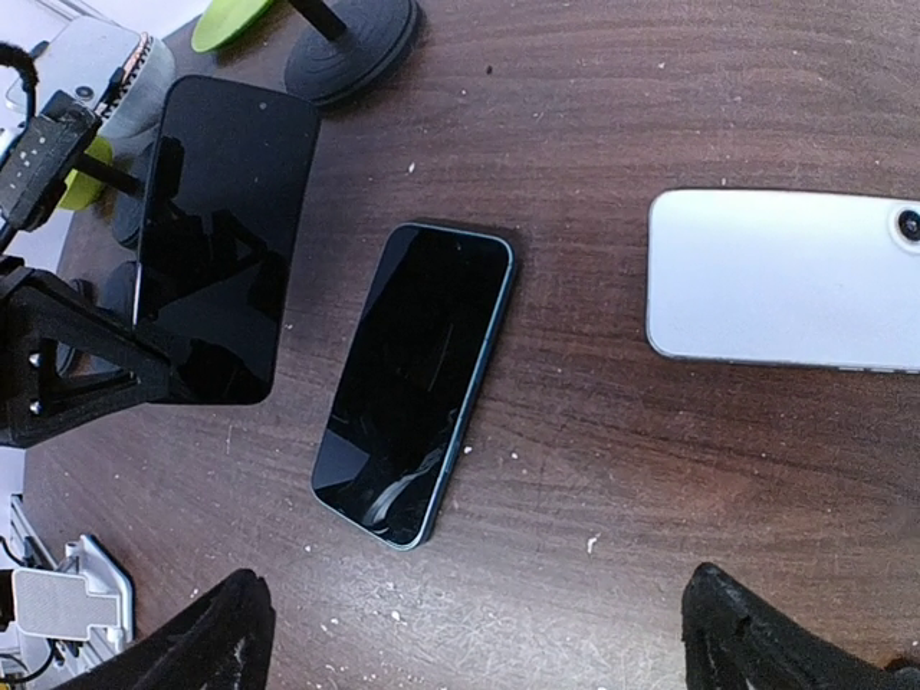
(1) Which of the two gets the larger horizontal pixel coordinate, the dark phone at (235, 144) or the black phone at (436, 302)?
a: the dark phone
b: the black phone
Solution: b
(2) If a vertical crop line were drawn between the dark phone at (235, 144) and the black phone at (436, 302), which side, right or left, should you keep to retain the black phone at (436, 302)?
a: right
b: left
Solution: a
